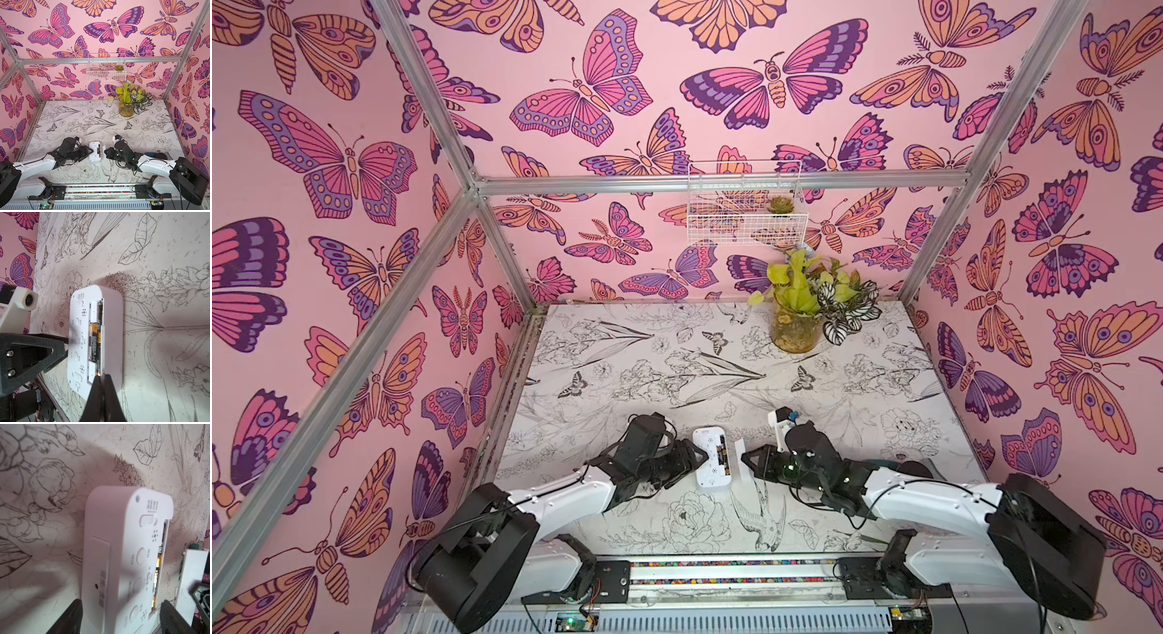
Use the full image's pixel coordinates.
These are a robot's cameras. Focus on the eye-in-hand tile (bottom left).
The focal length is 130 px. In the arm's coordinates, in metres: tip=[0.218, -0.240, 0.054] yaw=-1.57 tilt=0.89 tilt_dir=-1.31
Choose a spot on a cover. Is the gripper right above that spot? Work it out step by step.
Cover: pixel (192, 568)
Going straight down, the gripper lands at: (122, 607)
Error right in the image ≈ 0.093 m
Error up in the image ≈ -0.001 m
Image right, in the arm's axes = (cos(yaw), sin(yaw)) = (cos(-1.57), sin(-1.57)) = (0.001, -1.000)
Image up, in the arm's axes = (-sin(yaw), cos(yaw)) = (1.000, 0.001)
Move = error right × image right + error up × image up = 0.093 × (0.001, -1.000) + (-0.001) × (1.000, 0.001) = (-0.001, -0.093) m
Goal = tip + move = (0.218, -0.240) + (-0.001, -0.093) = (0.217, -0.333) m
Distance to move = √((-0.001)² + (-0.093)²) = 0.093 m
Lined up (within 0.02 m)? 0.093 ≥ 0.02, so no
